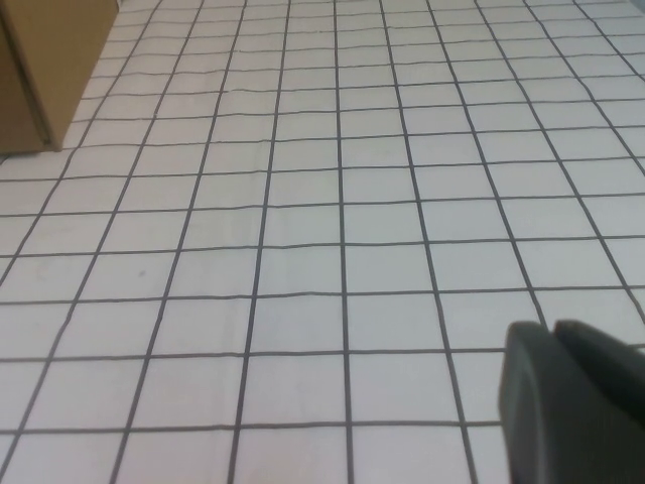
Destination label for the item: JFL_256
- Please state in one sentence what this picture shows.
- The picture shows a white surface marked with a grid of dark lines, with part of a brown, box-like object at the upper left and a blurred dark object at the lower right.
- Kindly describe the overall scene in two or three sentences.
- A white surface covered with a grid of dark, slightly wavy lines fills most of the view. Part of a tan or brown object with flat sides stands at the upper left, while a dark, out-of-focus shape, probably part of the gripper, intrudes at the lower right. The middle of the surface is clear of objects.
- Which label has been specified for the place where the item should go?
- The specified destination label is JFL_256.
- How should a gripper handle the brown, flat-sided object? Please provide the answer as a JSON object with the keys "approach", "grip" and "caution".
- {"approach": "Move the camera to bring the whole object into view before reaching for it.", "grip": "Close gently on two opposite flat sides if they fit within the jaws.", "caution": "Its weight and contents cannot be seen, so begin with light force and test the lift slowly."}
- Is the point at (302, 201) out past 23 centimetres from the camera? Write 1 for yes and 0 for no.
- 1
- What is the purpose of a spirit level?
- A spirit level is used to check whether a surface is horizontal or vertical.
